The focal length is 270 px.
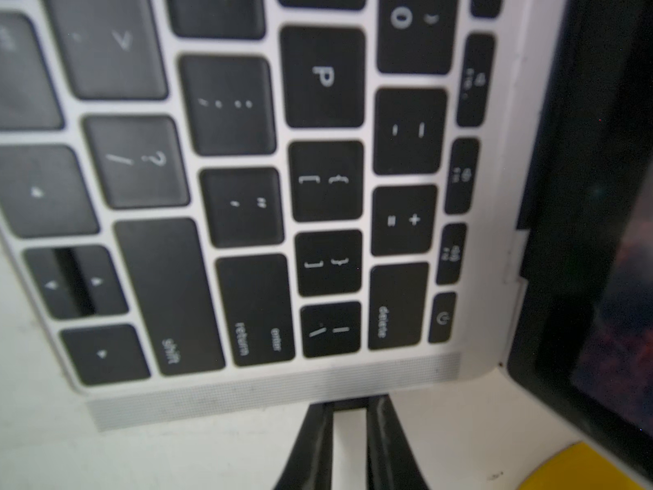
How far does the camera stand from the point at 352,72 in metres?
0.050

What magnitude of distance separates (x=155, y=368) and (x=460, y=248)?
76 millimetres

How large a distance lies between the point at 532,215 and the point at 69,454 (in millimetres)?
140

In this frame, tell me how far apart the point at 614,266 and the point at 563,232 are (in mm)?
13

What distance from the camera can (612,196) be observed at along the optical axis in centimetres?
5.4

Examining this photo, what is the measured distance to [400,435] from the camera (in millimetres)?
64

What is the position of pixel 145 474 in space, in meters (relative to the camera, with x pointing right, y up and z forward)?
(-0.056, -0.067, 0.090)

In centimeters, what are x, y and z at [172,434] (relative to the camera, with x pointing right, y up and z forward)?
(-4.5, -5.2, 8.4)

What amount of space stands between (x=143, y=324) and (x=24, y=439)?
48mm

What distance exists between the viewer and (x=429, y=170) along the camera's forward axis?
58 millimetres

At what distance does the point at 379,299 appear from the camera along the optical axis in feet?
0.214

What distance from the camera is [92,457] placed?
3.39 inches

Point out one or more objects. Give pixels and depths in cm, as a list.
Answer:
- tiny black wireless mouse receiver (350, 402): 7.7 cm

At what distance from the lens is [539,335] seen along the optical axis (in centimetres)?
6.8

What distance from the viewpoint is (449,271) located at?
6.4 cm
